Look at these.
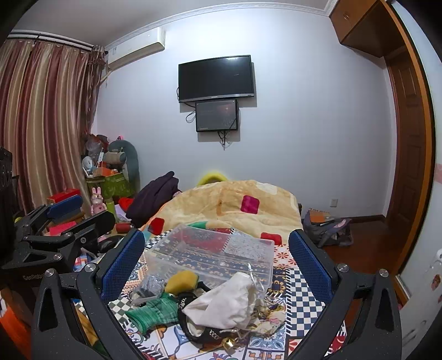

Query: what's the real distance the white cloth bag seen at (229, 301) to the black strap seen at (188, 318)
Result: 87 mm
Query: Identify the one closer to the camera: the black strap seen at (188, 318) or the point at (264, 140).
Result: the black strap seen at (188, 318)
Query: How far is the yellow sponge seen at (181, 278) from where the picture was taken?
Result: 267 mm
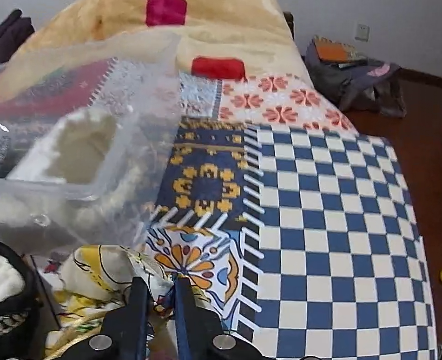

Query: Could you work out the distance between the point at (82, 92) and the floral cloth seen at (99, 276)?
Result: 189 mm
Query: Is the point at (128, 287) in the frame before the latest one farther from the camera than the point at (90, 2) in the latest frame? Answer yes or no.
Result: no
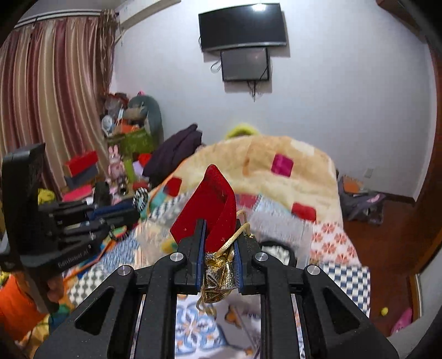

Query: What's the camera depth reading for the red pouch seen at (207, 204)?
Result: 127 mm
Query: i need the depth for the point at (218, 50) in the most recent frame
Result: 1179 mm
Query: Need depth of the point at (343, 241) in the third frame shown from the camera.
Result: 347 mm
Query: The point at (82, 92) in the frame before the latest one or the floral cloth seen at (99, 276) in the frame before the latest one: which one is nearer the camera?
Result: the floral cloth seen at (99, 276) in the frame before the latest one
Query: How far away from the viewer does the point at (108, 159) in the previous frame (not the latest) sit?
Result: 97 mm
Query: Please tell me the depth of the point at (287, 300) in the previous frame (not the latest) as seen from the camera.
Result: 138 mm
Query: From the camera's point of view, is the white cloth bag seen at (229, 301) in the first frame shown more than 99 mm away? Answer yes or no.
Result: yes
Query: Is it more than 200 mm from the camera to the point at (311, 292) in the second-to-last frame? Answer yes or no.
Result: no
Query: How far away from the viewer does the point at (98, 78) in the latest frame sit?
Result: 1432 mm
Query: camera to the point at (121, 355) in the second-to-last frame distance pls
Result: 65 mm
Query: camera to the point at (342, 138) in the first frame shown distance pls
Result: 1318 mm
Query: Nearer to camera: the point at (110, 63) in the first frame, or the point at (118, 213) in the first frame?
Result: the point at (118, 213) in the first frame
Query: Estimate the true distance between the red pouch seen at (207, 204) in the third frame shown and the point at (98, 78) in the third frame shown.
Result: 2344 mm
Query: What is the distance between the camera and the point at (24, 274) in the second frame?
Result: 115 mm
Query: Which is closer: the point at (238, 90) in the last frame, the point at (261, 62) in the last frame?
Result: the point at (261, 62) in the last frame
